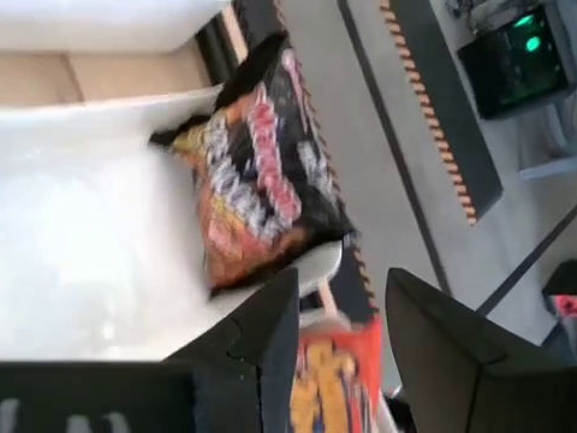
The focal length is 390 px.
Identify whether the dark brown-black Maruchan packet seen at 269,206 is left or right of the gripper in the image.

left

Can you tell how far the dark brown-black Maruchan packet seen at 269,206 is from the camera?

~8.9 inches

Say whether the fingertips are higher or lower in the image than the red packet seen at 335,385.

higher

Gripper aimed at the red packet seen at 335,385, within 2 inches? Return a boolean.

false

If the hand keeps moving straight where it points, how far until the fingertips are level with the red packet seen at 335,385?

~3.3 inches

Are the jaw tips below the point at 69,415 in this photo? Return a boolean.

false

